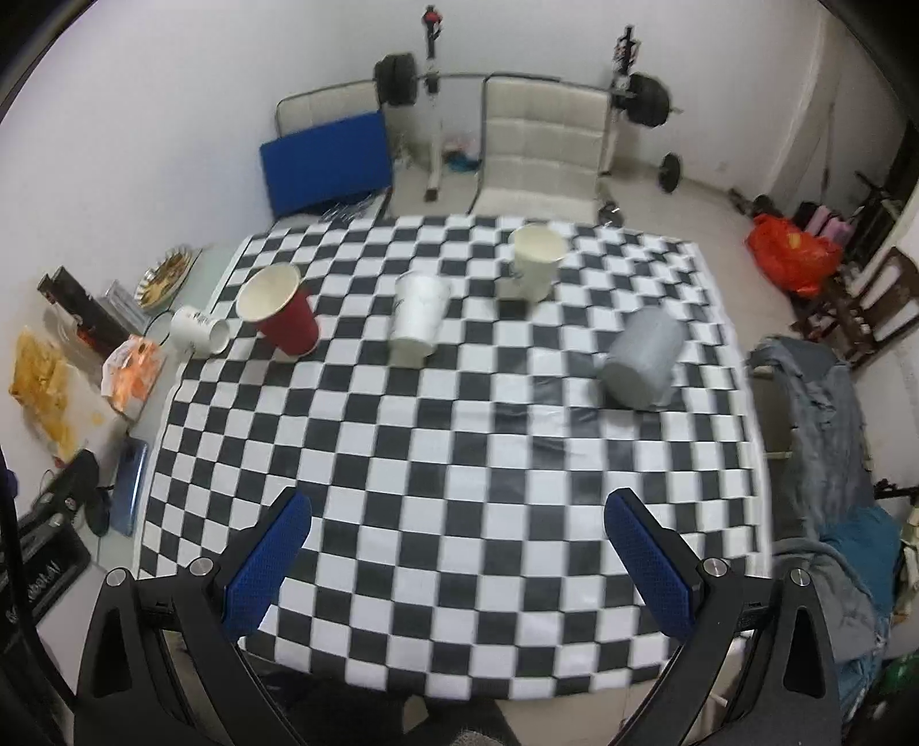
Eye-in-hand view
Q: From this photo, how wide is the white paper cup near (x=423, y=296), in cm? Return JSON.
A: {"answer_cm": 6}
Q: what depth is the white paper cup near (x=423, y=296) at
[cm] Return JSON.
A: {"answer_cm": 41}
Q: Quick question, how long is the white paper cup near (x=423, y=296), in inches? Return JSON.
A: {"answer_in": 5}
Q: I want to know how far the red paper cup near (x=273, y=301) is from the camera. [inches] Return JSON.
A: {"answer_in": 15}
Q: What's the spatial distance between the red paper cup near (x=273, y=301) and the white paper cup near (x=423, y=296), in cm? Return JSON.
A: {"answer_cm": 19}
